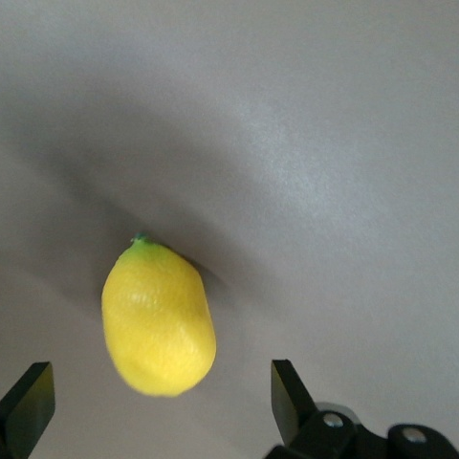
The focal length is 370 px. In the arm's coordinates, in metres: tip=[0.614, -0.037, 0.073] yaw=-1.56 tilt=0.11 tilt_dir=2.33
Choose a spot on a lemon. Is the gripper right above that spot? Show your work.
Lemon: pixel (160, 320)
Where the gripper would land: (169, 340)
Gap right in the picture ≈ -0.005 m
Gap up in the picture ≈ 0.010 m
Picture right, in the arm's axes = (cos(yaw), sin(yaw)) = (cos(-1.56), sin(-1.56)) = (0.011, -1.000)
Picture up, in the arm's axes = (-sin(yaw), cos(yaw)) = (1.000, 0.011)
Move = gap right * picture right + gap up * picture up = -0.005 * (0.011, -1.000) + 0.010 * (1.000, 0.011) = (0.010, 0.005) m
Goal = tip + move = (0.614, -0.037) + (0.010, 0.005) = (0.624, -0.032) m
Length of the move = sqrt(0.010^2 + 0.005^2) = 0.011 m
Lined up (within 0.02 m)? 0.011 < 0.02, so yes
